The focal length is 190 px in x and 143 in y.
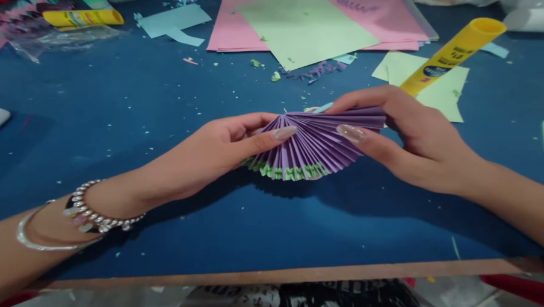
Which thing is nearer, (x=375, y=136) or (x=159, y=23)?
(x=375, y=136)

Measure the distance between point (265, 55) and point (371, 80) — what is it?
15.2 centimetres

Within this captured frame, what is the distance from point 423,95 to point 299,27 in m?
0.217

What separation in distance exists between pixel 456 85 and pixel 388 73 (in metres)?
0.084

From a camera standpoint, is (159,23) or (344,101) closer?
(344,101)

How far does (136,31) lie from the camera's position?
26.9cm

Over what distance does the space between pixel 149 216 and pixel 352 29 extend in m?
0.394

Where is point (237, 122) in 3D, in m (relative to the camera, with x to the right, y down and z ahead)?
(-0.029, -0.035, 0.156)

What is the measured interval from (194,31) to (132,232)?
35.3cm

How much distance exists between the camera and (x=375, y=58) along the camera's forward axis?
231 mm

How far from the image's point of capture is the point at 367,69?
0.742 ft

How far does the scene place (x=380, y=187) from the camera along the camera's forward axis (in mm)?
185

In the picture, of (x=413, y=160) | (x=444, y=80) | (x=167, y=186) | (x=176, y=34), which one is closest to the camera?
(x=413, y=160)

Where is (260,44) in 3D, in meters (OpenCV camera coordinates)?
(-0.017, -0.206, 0.244)

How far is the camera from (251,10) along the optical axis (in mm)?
269

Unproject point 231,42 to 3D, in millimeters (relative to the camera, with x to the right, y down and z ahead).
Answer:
(-59, -214, 248)

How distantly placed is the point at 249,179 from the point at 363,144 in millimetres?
117

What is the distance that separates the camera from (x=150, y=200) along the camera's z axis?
14.2cm

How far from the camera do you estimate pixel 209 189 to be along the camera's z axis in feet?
0.633

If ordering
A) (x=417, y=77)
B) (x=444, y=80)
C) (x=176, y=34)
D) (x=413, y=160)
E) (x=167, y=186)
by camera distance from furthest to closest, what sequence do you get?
(x=176, y=34) → (x=444, y=80) → (x=417, y=77) → (x=167, y=186) → (x=413, y=160)

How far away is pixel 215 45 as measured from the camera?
0.247 m

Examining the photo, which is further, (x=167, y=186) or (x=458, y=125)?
(x=458, y=125)

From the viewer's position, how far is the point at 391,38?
0.233 meters
